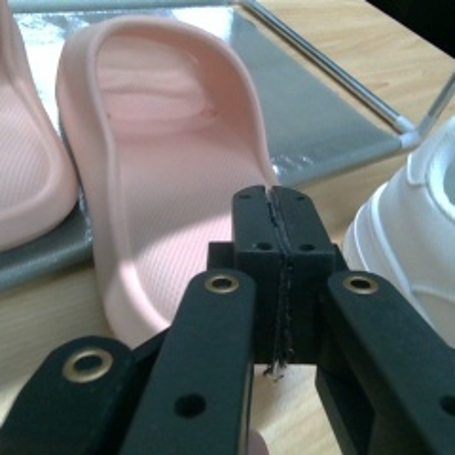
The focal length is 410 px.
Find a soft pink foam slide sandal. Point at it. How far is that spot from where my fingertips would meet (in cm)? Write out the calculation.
Where the fingertips would meet: pixel (258, 210), depth ≈ 10.8 cm
Soft pink foam slide sandal: pixel (158, 99), depth ≈ 21.5 cm
Ahead = object depth - fingertip depth = 21.5 - 10.8 = 10.7 cm
Right of the fingertips ≈ -4.8 cm
Down from the fingertips ≈ -6.2 cm
Straight-line distance = √(ahead² + right² + down²) = √(10.7² + (-4.8)² + (-6.2)²) = 13.3 cm
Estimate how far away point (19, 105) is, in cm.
21.5
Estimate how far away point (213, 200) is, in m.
0.188
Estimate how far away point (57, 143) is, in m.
0.205
